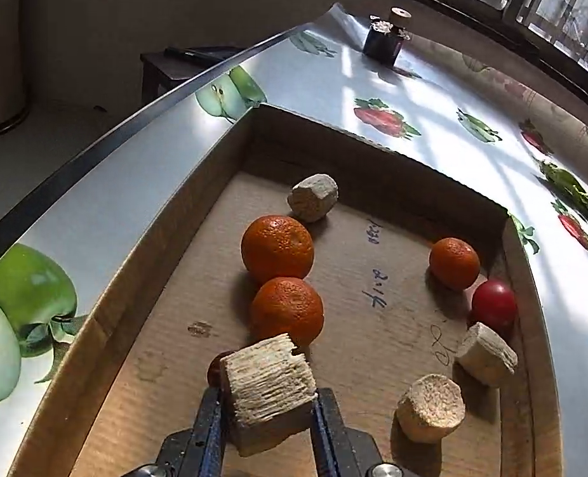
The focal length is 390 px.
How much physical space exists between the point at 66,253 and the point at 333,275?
0.139 metres

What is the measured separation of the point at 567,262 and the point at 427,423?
29.2cm

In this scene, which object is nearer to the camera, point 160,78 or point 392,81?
point 392,81

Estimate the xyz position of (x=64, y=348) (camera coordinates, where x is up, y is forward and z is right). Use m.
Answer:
(-0.045, 0.143, -0.099)

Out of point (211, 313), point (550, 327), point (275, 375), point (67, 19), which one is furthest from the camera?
point (67, 19)

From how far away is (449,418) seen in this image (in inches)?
5.70

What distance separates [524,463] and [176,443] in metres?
0.169

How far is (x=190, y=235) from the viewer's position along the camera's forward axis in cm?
20.2

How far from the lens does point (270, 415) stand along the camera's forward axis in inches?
3.79

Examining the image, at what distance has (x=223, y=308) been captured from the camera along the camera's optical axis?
7.10 inches

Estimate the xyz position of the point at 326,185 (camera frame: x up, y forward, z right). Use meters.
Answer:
(0.032, 0.231, 0.019)

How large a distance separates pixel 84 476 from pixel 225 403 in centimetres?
7.1

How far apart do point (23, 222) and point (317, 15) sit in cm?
124.4

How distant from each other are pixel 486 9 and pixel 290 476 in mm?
1484

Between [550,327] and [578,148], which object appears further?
[578,148]

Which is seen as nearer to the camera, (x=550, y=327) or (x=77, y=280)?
(x=77, y=280)

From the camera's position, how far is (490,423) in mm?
173

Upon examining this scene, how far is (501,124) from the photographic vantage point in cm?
56.8

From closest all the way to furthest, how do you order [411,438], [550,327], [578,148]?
[411,438], [550,327], [578,148]

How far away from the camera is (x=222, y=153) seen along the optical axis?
223 millimetres

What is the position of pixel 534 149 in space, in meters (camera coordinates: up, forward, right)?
(0.161, 0.546, 0.394)

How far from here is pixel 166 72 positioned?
39.12 inches

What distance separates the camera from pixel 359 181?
0.905 ft
